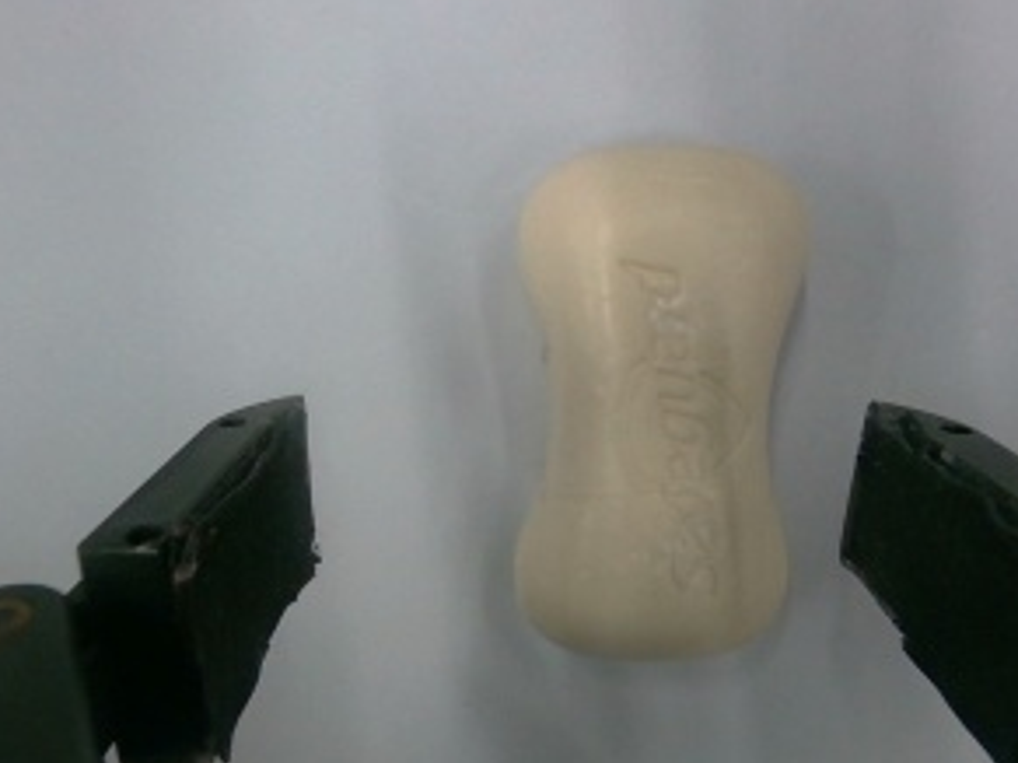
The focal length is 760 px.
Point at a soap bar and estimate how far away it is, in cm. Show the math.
Pixel: (655, 404)
Edge pixels: (656, 656), (662, 145)
Size in pixels = √((662 − 656)² + (656 − 145)²) = 511 px
True size ≈ 9.0 cm
Distance = focal length × true size / size in pixels = 760 × 9.0 / 511 = 13.4 cm
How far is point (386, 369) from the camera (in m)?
0.157
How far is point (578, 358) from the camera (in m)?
0.130
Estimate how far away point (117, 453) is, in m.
0.159
